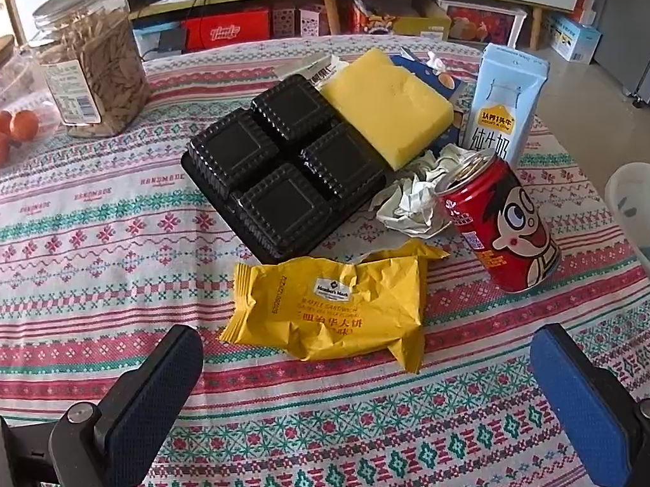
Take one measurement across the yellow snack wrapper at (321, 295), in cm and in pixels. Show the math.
Actual size ≈ 10.4 cm
Edges: (233, 286), (424, 307)
Apparent size = √((424 − 233)² + (307 − 286)²) = 192 px
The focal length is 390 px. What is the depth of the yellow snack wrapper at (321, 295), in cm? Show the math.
Distance from the camera = focal length × actual size ÷ apparent size = 390 × 10.4 ÷ 192 = 21.1 cm
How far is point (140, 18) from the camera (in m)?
0.997
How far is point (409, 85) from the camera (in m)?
0.298
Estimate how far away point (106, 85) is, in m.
0.327
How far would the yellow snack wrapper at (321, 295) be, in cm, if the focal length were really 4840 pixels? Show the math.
Distance from the camera = focal length × actual size ÷ apparent size = 4840 × 10.4 ÷ 192 = 262.2 cm
